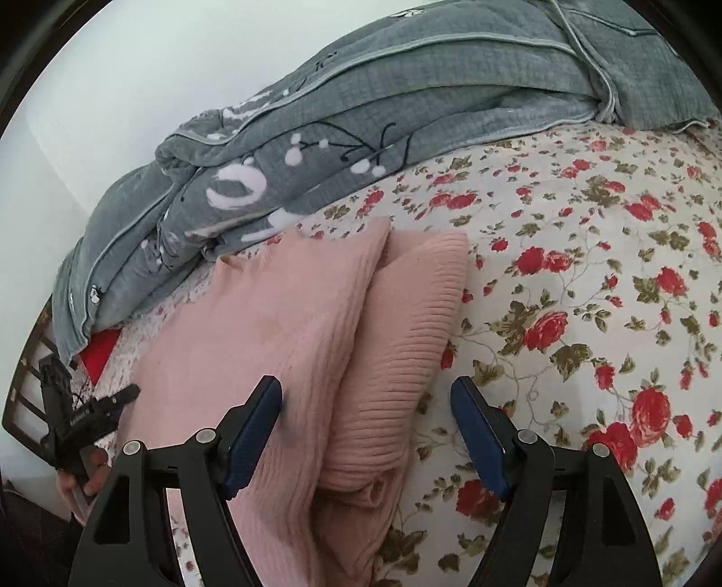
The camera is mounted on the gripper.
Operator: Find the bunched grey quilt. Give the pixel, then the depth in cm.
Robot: <406, 90>, 21 centimeters
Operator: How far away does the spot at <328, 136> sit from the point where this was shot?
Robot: Depth: 26 centimeters.
